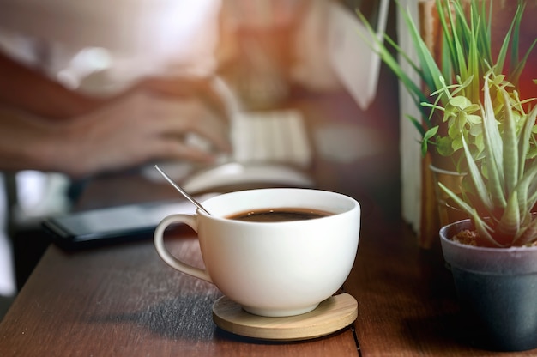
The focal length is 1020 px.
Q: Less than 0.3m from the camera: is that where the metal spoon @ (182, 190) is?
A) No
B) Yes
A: A) No
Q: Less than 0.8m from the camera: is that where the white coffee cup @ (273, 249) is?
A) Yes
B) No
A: A) Yes
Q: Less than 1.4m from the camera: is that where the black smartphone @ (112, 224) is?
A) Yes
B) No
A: A) Yes
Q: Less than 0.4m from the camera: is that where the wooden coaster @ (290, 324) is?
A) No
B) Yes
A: A) No
